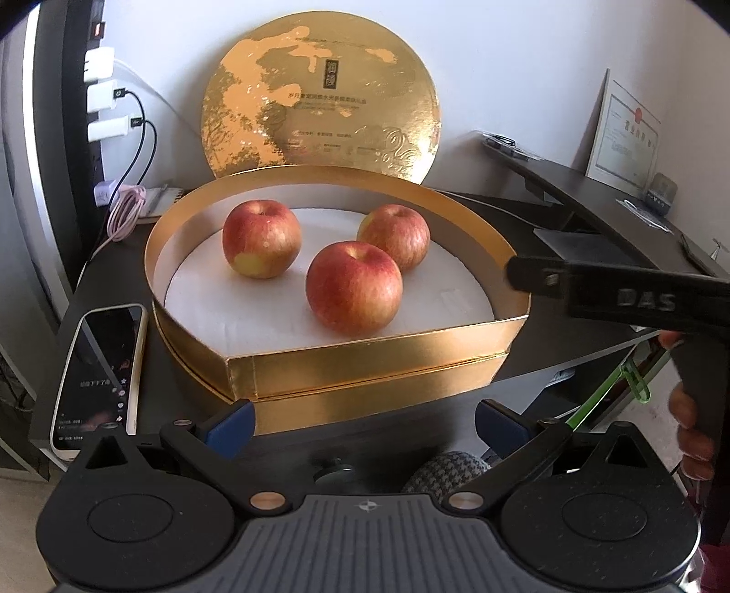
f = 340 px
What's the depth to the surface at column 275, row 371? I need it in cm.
Close to 19.1 centimetres.
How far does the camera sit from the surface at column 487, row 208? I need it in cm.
Close to 66.4 centimetres.
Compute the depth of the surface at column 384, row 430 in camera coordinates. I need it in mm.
Around 325 millimetres.
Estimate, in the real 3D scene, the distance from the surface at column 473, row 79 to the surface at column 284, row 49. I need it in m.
approx 0.374 metres
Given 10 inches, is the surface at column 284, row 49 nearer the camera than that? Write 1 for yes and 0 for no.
0
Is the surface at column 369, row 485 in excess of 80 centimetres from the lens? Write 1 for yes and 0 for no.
0
